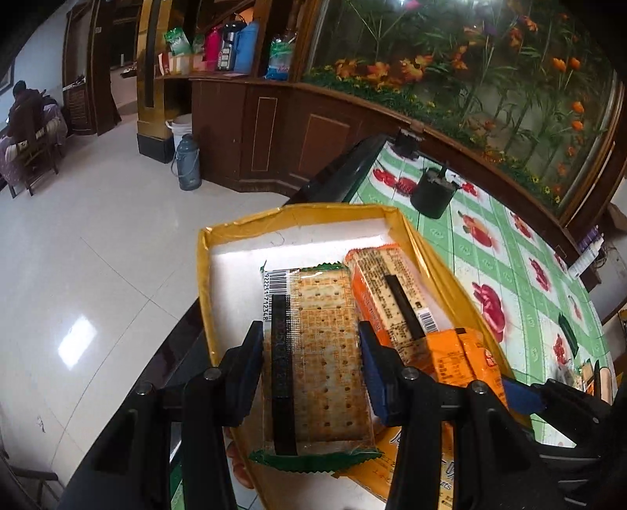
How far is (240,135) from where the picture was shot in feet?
3.857

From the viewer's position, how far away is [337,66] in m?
0.940

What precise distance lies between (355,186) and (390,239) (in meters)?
0.116

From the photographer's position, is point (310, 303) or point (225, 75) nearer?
point (310, 303)

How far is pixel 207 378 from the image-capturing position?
0.072 m

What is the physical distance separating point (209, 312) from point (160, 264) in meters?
1.123

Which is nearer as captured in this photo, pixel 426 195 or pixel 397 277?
pixel 397 277

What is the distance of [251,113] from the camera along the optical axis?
43.12 inches

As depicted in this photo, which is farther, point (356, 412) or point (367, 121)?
point (367, 121)

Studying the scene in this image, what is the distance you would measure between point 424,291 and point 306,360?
143 millimetres

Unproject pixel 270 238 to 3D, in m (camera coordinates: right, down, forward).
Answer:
(-0.033, -0.020, 0.187)

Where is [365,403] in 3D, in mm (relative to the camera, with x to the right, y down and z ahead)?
(22, 59, 87)

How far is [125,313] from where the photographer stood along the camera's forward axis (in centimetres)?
81.3

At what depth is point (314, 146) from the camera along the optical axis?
1.246 m

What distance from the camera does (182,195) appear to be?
136.9cm

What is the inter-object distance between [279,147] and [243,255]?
134.7cm

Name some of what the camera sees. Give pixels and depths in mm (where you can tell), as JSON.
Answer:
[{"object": "yellow-walled tray", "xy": [202, 274], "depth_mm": 137}, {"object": "orange biscuit pack", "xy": [392, 290], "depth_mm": 184}, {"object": "clear-wrapped cracker pack", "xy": [313, 353]}]

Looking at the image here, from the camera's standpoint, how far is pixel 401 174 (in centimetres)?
40.6
